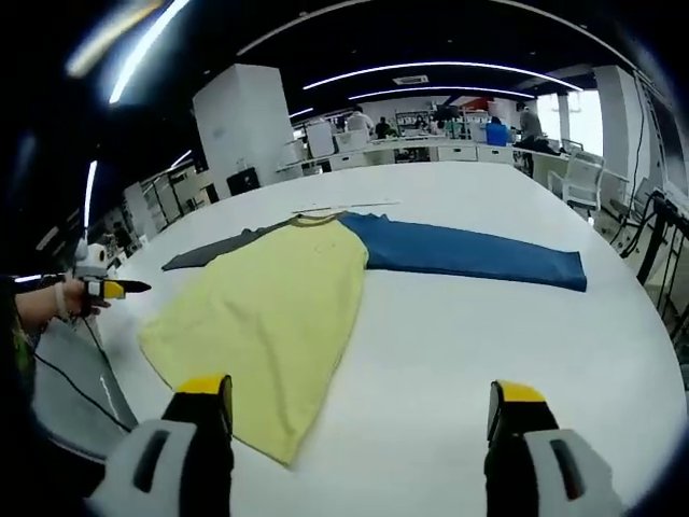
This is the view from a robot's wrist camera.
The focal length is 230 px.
Checking the spot at pixel x=240, y=441 against the spot at pixel x=423, y=263, the farther from the camera turns out to be the spot at pixel x=423, y=263.
The estimated depth of the spot at pixel x=384, y=453 from the camera is 0.114 m.
The estimated distance from the spot at pixel x=240, y=441 to the spot at pixel x=270, y=382 is 0.062 m.
The camera is separated from the spot at pixel x=309, y=133 by 2.130 m.
The camera is separated from the spot at pixel x=250, y=203 by 0.901 m.
From where the picture was taken, the spot at pixel x=308, y=171 is about 3.161 m away.
The depth at the spot at pixel x=270, y=382 is 0.174 m.
